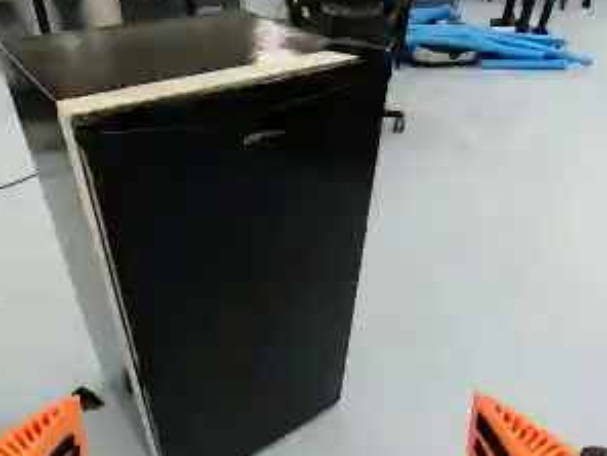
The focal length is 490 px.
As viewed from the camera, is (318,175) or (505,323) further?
(505,323)

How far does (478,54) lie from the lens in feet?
12.068

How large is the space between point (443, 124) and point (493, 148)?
344mm

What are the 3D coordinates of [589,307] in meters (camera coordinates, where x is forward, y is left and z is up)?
(1.510, -0.863, -0.245)

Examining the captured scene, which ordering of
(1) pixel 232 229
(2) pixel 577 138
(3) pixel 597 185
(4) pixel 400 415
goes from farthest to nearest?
1. (2) pixel 577 138
2. (3) pixel 597 185
3. (4) pixel 400 415
4. (1) pixel 232 229

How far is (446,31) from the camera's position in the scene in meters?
3.618

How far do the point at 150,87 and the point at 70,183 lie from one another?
16.4 centimetres

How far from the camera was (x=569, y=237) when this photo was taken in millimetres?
1841

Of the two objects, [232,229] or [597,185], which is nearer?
[232,229]

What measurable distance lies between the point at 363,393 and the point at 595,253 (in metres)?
1.085

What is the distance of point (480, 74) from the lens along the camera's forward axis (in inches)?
138.14

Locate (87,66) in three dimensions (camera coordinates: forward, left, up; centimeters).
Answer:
(66.4, 28.5, 20.9)

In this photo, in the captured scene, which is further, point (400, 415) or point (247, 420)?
point (400, 415)

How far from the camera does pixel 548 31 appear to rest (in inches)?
178.47

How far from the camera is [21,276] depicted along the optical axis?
1499mm

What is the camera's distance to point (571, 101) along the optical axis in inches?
121.74

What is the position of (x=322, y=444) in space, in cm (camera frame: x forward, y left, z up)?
(104.4, -4.5, -48.6)

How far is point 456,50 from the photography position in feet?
11.953

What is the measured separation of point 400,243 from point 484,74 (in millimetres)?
2219

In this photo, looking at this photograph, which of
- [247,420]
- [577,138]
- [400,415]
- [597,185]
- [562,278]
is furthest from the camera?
[577,138]

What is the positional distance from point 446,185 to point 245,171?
5.283 ft

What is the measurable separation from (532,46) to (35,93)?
371.8 centimetres

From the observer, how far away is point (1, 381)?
1.145 meters
